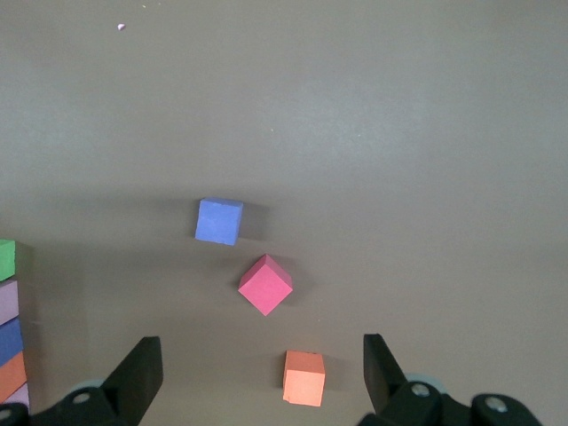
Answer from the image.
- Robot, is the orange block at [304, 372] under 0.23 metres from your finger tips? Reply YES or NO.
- NO
